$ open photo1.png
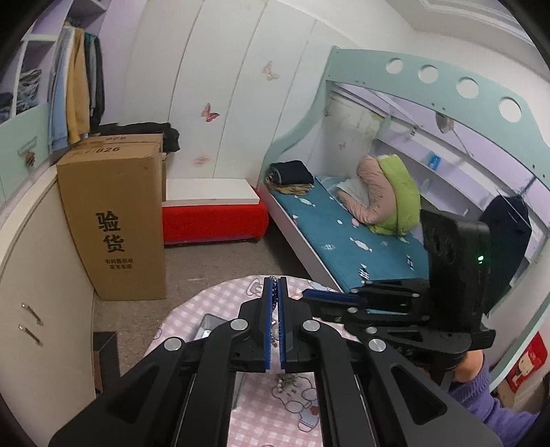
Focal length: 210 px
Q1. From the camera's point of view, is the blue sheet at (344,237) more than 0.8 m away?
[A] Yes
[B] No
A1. A

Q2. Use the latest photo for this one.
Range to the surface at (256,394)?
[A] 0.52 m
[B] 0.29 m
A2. B

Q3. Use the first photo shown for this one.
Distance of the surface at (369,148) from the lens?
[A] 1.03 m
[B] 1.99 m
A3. B

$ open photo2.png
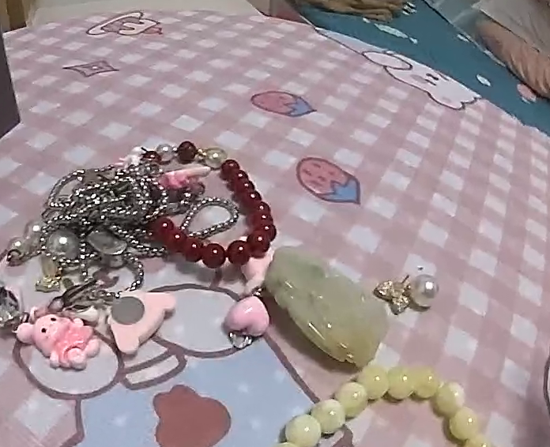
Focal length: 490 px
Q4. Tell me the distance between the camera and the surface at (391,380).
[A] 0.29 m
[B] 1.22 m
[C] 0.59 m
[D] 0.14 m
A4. D

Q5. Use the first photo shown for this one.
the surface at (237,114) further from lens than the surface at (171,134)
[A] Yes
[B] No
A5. A

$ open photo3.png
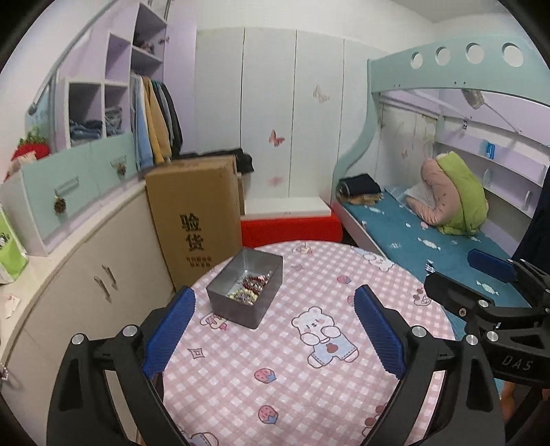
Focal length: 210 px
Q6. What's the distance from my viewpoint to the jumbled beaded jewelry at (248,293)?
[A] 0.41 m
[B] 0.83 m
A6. A

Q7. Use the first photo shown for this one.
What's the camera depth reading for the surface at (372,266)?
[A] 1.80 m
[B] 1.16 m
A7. B

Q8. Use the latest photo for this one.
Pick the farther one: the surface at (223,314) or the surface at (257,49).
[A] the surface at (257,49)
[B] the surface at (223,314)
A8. A

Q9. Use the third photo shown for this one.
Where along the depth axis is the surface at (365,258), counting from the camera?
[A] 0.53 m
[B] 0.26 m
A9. A

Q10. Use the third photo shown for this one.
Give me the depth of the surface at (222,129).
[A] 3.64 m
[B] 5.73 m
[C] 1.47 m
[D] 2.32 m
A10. C

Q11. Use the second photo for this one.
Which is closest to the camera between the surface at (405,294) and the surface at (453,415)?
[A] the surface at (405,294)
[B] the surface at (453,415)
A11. B

